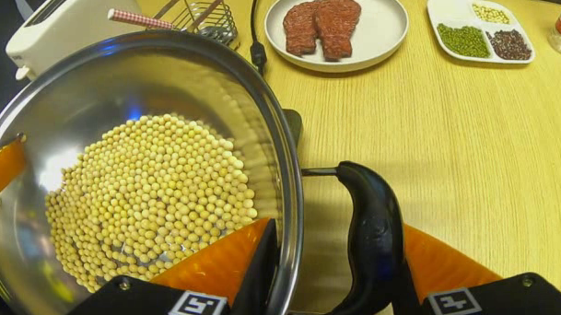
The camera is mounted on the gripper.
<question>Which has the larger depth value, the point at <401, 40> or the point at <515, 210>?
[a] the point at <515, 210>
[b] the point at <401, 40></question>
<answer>b</answer>
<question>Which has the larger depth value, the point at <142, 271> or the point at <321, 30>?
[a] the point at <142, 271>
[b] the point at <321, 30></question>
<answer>b</answer>
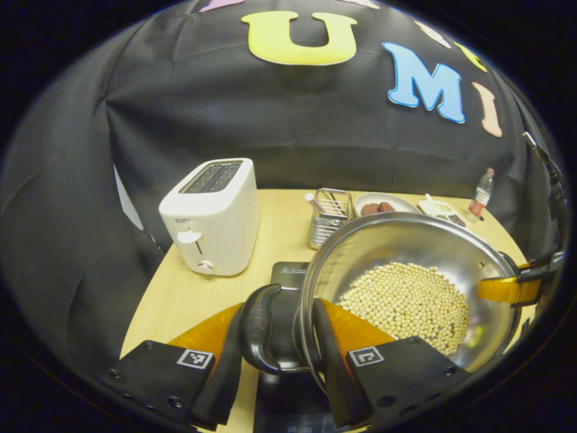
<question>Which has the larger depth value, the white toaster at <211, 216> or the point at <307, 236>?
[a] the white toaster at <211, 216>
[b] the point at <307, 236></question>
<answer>b</answer>
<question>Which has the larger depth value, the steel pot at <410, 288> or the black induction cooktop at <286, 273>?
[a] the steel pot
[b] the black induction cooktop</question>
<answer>b</answer>
